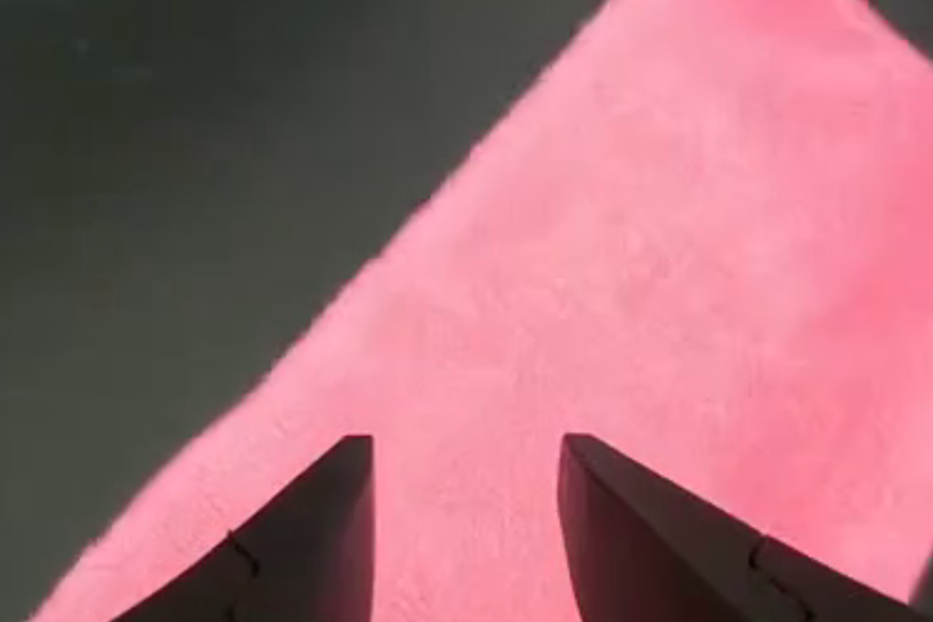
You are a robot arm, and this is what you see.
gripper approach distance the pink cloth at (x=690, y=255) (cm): 10.1
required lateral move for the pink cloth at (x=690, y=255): right
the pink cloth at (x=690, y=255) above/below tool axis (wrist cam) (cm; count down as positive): -0.6
